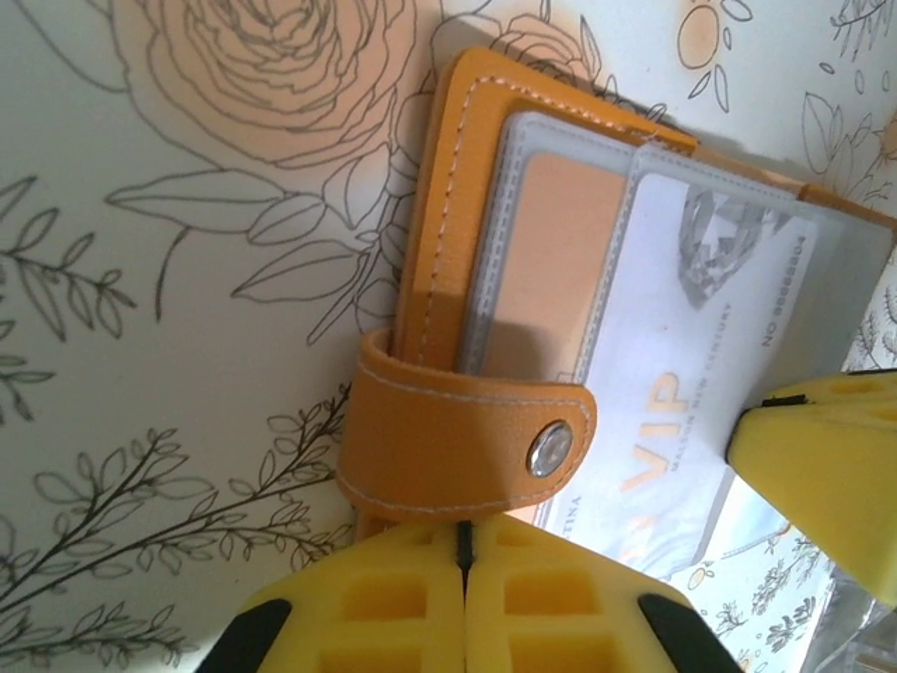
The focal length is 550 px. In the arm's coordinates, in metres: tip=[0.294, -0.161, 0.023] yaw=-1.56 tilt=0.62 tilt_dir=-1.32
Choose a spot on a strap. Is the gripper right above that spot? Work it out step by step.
Strap: at (449, 443)
Going straight down, the gripper lands at: (432, 508)
Offset right in the image ≈ -0.009 m (measured in the arm's xy plane; from this camera angle, the point appears right of the landing spot)
Offset up in the image ≈ 0.026 m
Image right, in the arm's axes = (cos(yaw), sin(yaw)) = (cos(-1.56), sin(-1.56)) = (0.011, -1.000)
Image up, in the arm's axes = (-sin(yaw), cos(yaw)) = (1.000, 0.011)
Move = offset right × image right + offset up × image up = -0.009 × (0.011, -1.000) + 0.026 × (1.000, 0.011) = (0.026, 0.009) m
New position = tip + move = (0.294, -0.161) + (0.026, 0.009) = (0.320, -0.152) m
Distance to move = √(0.026² + 0.009²) = 0.028 m
Lined up (within 0.02 m)? 0.028 ≥ 0.02, so no
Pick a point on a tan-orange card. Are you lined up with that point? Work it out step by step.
Tan-orange card: at (538, 267)
Going straight down, the gripper lands at: (432, 508)
Offset right in the image ≈ 0.015 m
Offset up in the image ≈ 0.046 m
Image right, in the arm's axes = (cos(yaw), sin(yaw)) = (cos(-1.56), sin(-1.56)) = (0.011, -1.000)
Image up, in the arm's axes = (-sin(yaw), cos(yaw)) = (1.000, 0.011)
Move = offset right × image right + offset up × image up = 0.015 × (0.011, -1.000) + 0.046 × (1.000, 0.011) = (0.046, -0.014) m
New position = tip + move = (0.294, -0.161) + (0.046, -0.014) = (0.340, -0.175) m
Distance to move = √(0.046² + (-0.014)²) = 0.048 m
Lined up (within 0.02 m)? 0.048 ≥ 0.02, so no
